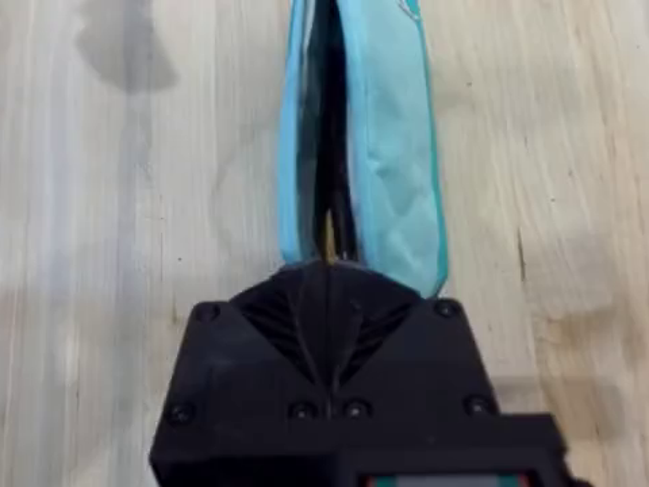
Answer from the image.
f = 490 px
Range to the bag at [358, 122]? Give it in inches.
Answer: 8.3 inches.
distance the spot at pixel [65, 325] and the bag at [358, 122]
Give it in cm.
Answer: 23.1 centimetres.
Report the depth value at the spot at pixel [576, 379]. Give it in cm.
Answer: 26.9 centimetres.
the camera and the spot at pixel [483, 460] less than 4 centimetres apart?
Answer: No.
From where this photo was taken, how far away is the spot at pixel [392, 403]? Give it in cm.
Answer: 11.4 centimetres.
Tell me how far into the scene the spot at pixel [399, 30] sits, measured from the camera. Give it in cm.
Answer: 24.5 centimetres.
